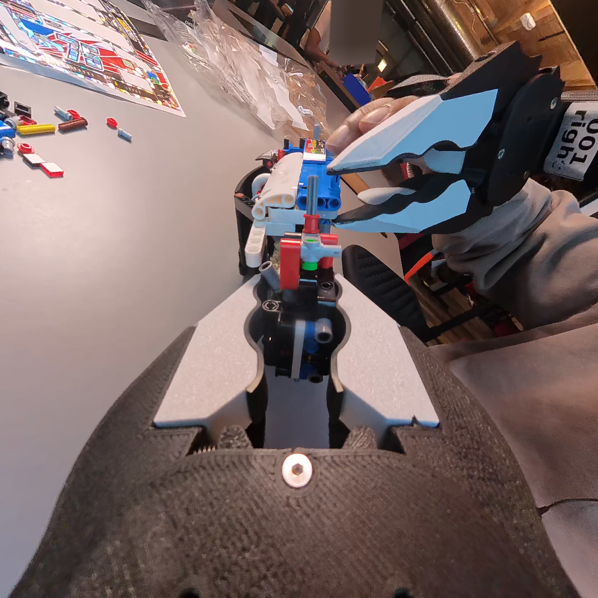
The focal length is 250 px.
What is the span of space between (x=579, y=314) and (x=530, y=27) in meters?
6.37

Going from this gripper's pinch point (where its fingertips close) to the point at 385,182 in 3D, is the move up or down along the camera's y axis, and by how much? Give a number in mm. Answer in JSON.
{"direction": "up", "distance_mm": 327}

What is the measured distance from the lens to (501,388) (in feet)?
0.87

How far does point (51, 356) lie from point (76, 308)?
1.10 inches

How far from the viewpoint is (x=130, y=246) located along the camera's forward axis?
17.4 cm

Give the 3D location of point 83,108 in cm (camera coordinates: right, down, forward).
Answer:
(-18.3, -16.2, 21.3)

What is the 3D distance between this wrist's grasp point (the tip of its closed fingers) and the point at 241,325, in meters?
0.07

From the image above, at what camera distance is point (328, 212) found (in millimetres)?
136

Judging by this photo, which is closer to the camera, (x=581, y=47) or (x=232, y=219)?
(x=232, y=219)

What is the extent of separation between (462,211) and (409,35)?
701.6 centimetres

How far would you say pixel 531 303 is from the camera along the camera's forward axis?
32.1cm

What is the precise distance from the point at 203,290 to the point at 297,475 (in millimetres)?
164

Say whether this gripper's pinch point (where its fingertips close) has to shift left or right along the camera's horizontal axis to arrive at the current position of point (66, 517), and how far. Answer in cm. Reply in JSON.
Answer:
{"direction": "left", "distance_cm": 4.3}

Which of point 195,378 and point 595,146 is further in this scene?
point 595,146

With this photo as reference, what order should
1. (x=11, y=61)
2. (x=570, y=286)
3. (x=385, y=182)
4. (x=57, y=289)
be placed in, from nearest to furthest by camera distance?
(x=57, y=289) < (x=11, y=61) < (x=570, y=286) < (x=385, y=182)

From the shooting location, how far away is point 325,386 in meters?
0.22

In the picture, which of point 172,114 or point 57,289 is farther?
point 172,114

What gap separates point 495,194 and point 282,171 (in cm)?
15.0

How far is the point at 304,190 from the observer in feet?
0.41

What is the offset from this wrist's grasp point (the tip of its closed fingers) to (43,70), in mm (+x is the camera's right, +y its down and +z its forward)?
(-208, -171, 51)

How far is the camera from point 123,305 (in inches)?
5.93

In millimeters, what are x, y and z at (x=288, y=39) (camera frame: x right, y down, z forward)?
(-99, -2477, 2391)

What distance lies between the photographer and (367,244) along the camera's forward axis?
1.634 ft

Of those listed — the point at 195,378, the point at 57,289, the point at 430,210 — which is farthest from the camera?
the point at 430,210

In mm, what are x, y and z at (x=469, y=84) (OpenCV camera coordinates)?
(86, -108, 127)

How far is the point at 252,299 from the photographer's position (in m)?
0.11

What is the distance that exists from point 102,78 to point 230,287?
0.783ft
